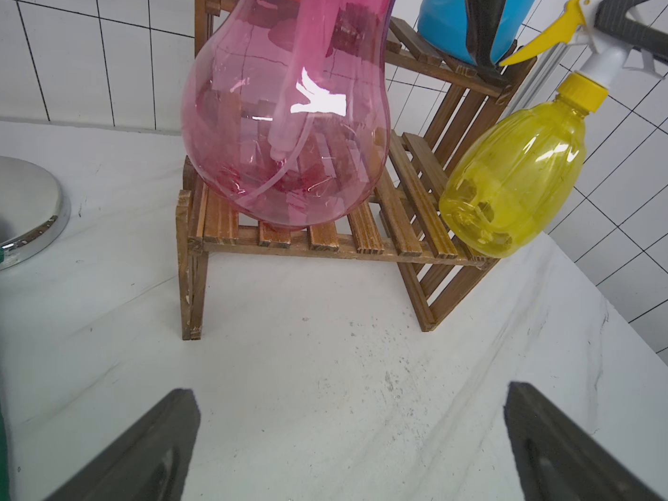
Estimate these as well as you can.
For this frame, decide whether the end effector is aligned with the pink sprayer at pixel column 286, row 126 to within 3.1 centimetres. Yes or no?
No

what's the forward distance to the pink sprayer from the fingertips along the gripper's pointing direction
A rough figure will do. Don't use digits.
Thirteen centimetres

